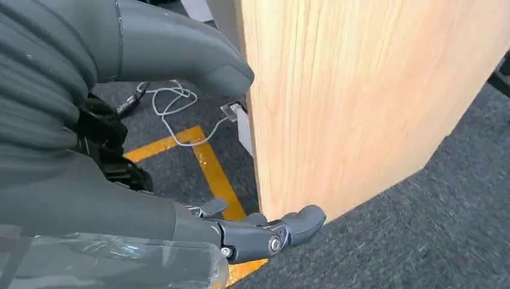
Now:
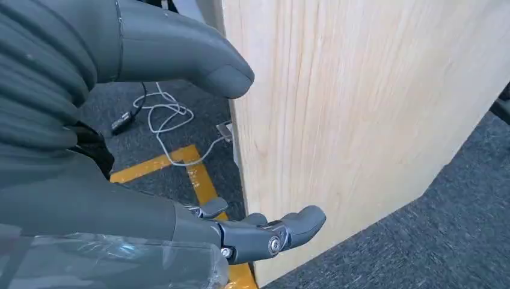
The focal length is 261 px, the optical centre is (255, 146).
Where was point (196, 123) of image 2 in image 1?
[200, 105]
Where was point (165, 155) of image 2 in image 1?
[171, 136]
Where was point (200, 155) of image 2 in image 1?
[205, 135]
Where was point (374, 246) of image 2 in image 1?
[377, 216]
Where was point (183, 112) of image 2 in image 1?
[187, 94]
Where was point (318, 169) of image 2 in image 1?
[323, 133]
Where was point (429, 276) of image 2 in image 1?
[430, 242]
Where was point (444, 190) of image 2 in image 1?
[445, 162]
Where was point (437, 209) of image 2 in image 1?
[438, 180]
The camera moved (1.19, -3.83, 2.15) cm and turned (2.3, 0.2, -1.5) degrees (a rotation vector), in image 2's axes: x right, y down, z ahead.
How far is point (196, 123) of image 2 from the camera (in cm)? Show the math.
Match in image 1: (200, 105)
Lens distortion: small
With the camera's turn undone = (200, 105) rotated by (-2.3, -0.2, 1.5) degrees = (200, 114)
Shift in y = 114 - 123 = -9 px, too small to triangulate
Depth by eye ≈ 105.0 cm
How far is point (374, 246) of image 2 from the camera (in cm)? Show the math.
Match in image 1: (377, 216)
Lens distortion: small
With the camera's turn undone = (377, 216) rotated by (-2.3, -0.2, 1.5) degrees = (375, 230)
Shift in y = 230 - 246 = -16 px
Pixels from centre = 230 - 146 = 84 px
Depth = (focal length · move down - pixels from centre · move ahead) / shift = (261 · (-3.83) - 84 · 2.15) / (-16) = (-999.63 - 180.6) / (-16) = -1180.23 / (-16) = 73.8 cm
